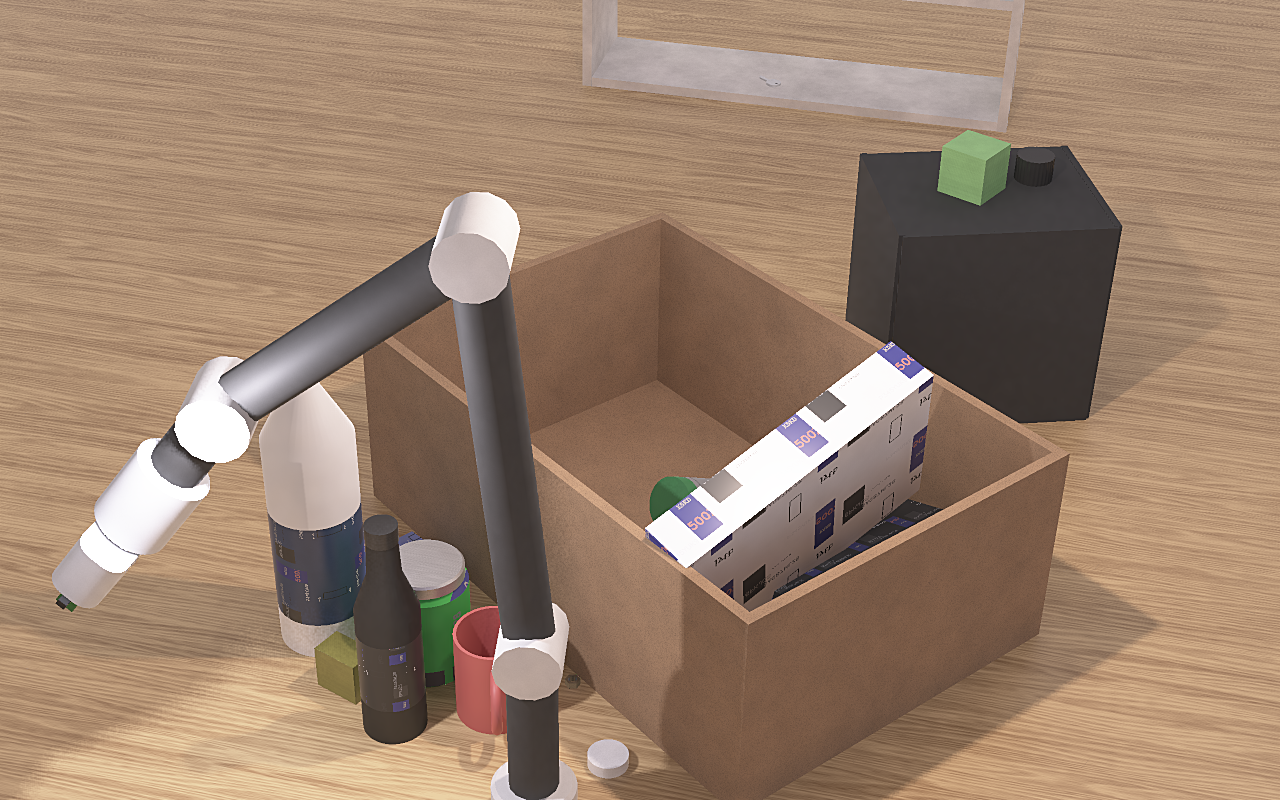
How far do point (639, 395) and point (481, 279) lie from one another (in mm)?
897

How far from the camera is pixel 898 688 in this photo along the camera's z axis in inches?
68.99

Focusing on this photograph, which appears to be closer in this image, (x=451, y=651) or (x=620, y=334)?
(x=451, y=651)

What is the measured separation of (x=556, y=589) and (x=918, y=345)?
1.841 feet

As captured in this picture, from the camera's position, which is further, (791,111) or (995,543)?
(791,111)

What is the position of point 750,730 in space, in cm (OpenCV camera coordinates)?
(9.5, 28.4, 162.3)

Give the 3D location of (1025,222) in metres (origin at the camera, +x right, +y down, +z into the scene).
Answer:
(0.422, -0.194, 2.069)

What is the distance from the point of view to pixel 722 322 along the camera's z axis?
2.108m

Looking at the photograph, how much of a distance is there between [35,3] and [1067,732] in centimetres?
225.7

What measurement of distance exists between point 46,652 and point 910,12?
1968 millimetres

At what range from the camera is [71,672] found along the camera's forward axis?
71.37 inches

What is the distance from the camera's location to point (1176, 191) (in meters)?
2.692

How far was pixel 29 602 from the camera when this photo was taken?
6.228 ft

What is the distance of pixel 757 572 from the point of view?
171.8 cm

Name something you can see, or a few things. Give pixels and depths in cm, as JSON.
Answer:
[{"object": "cap", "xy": [1034, 166], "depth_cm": 212.7}, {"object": "block", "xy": [338, 666], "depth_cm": 176.8}]

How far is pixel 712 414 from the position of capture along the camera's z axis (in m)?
2.185

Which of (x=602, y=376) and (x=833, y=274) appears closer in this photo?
(x=602, y=376)

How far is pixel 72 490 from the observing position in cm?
205.7
